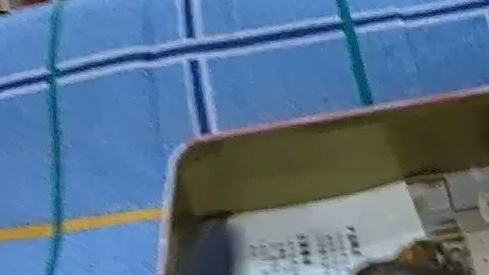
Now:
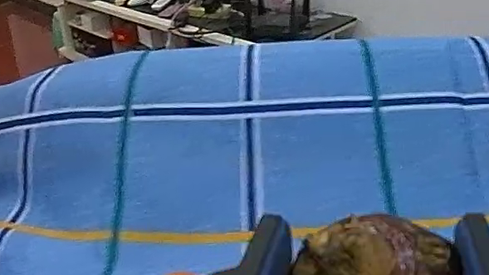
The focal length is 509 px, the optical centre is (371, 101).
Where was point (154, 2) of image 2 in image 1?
out of view
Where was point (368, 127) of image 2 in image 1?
[42, 107]
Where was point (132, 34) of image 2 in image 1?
hidden
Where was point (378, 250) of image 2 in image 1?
moved
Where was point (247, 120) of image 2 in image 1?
out of view
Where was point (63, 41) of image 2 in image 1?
out of view
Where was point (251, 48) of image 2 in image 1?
out of view
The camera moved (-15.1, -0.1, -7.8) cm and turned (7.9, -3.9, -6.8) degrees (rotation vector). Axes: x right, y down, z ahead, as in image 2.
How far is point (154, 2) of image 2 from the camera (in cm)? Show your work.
Same point in image 1: out of view, so can't triangulate
Estimated depth ~ 176.5 cm
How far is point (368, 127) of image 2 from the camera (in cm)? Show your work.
Same point in image 1: (42, 107)
Lens distortion: too large to triangulate
Estimated depth ~ 30.8 cm
